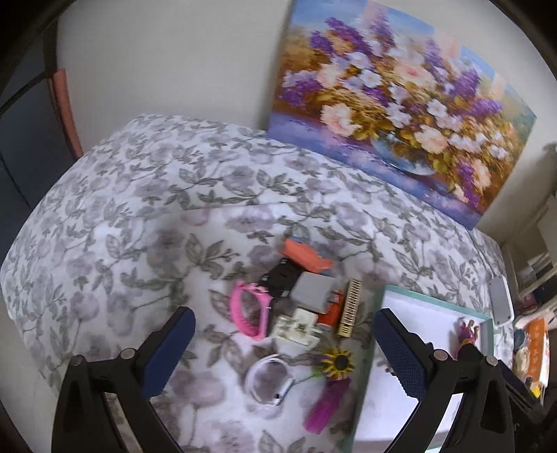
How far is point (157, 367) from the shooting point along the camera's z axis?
0.212 ft

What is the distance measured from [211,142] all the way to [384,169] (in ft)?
1.30

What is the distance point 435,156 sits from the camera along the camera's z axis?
13.69 inches

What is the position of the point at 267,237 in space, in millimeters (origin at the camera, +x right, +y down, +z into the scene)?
(-21, -11, 312)

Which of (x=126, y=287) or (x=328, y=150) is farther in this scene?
(x=328, y=150)

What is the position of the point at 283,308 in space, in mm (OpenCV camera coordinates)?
(2, 79, 259)

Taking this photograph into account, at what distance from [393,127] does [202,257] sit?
433mm

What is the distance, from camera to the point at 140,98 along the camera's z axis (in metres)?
0.48

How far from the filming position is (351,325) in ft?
0.78

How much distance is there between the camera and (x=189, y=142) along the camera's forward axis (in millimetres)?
425

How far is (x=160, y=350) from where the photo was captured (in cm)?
6.9

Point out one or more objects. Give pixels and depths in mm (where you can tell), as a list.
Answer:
- pink bracelet [248, 311]
- white bangle [269, 382]
- grey box [312, 288]: 245 mm
- ribbed tan block [351, 307]: 250 mm

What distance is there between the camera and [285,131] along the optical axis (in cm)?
44.3

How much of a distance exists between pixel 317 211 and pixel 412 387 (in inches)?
11.90

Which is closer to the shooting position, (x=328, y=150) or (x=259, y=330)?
(x=259, y=330)

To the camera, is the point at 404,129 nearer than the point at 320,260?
No

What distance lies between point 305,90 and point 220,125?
24.3cm

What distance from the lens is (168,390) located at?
0.18m
